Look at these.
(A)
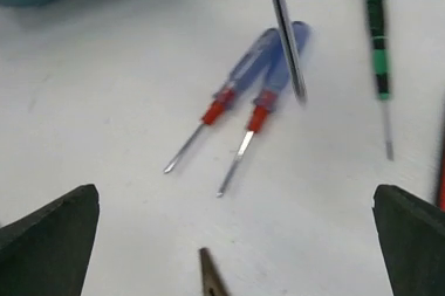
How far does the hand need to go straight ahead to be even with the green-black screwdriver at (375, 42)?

8.4 inches

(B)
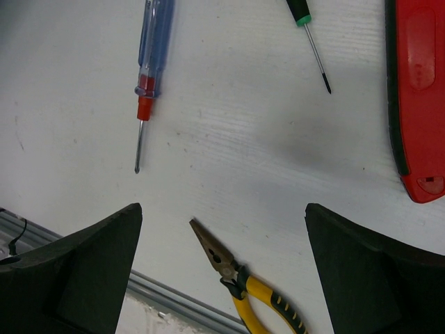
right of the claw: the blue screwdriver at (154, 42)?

no

